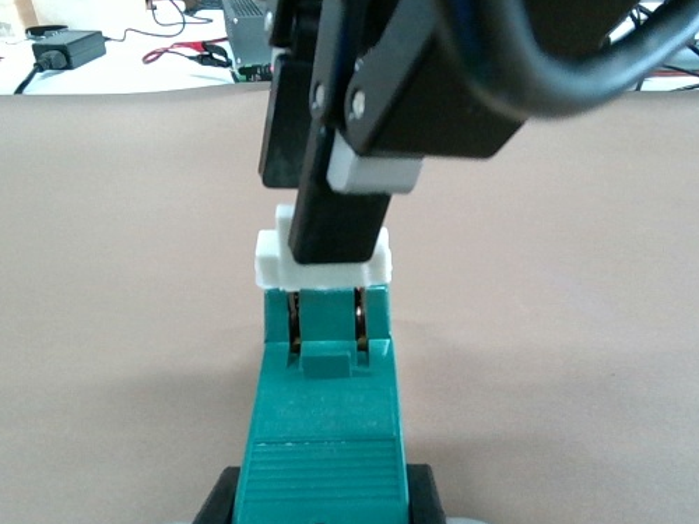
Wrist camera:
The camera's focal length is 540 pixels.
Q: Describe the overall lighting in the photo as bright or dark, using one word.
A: Bright
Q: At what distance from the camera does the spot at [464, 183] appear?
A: Depth: 36.0 cm.
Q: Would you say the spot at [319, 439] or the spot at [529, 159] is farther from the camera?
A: The spot at [529, 159] is the more distant one.
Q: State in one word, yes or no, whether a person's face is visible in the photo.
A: No
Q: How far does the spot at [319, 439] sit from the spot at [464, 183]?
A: Best guess: 25.7 cm.
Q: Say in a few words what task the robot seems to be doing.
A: Gripping or handling a white plastic part
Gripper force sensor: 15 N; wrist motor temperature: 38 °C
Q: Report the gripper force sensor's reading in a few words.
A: 15 N
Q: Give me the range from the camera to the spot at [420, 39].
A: Roughly 9.1 cm from the viewpoint.
